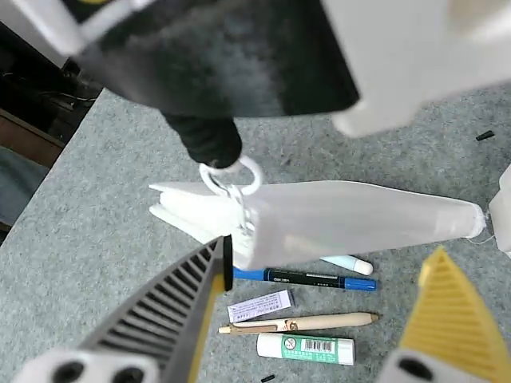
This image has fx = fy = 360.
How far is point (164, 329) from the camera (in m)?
0.09
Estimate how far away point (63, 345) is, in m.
0.41
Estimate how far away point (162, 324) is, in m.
0.09
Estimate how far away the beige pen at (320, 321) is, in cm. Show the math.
Real span ≈ 14.3 cm
Endpoints: (219, 330), (378, 317)
Apparent span = √((378 - 219)² + (330 - 317)²) = 160 px
Depth = focal length · real span / apparent span = 360 · 14.3 / 160 = 32.2 cm
